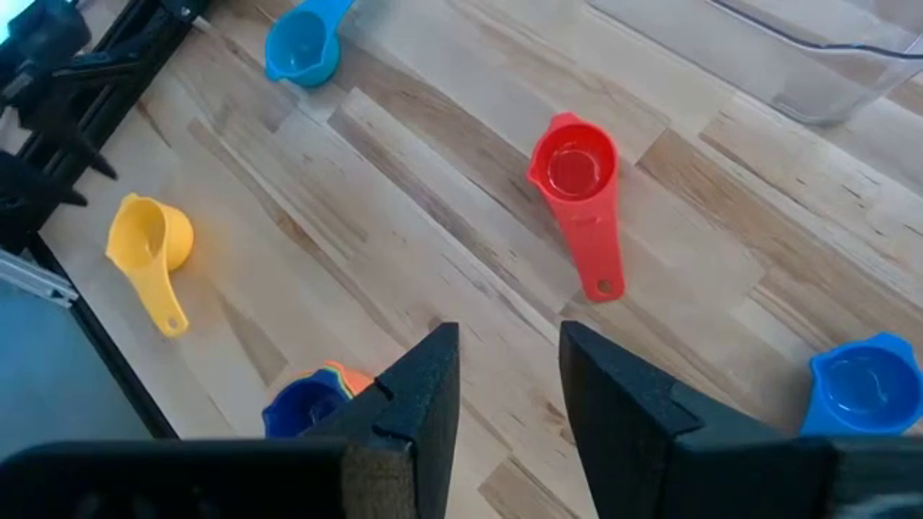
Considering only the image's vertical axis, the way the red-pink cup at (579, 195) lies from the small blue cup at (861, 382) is up.
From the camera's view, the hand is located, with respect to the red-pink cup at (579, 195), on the left.
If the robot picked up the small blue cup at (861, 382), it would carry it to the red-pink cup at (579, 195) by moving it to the left in the frame.
